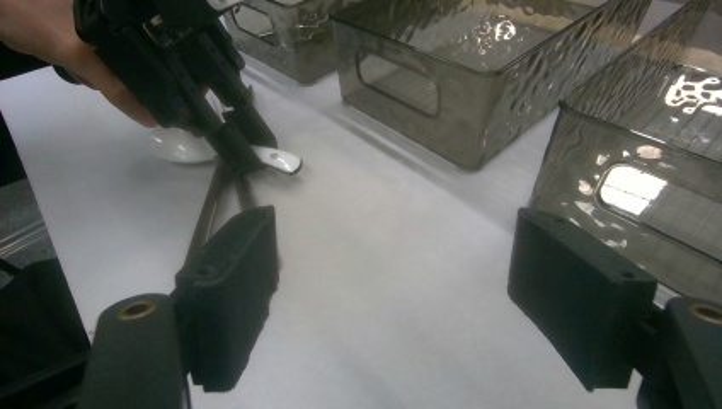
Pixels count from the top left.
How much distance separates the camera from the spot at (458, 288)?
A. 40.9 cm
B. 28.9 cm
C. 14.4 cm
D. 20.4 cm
D.

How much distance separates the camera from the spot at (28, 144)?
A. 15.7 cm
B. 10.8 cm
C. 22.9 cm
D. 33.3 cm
D.

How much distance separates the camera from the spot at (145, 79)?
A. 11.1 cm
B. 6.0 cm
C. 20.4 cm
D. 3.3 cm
C.

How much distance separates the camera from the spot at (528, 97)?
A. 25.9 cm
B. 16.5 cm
A.

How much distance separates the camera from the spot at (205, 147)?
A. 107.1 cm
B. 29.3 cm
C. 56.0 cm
B.

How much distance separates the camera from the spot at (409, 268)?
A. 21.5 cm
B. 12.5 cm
A.

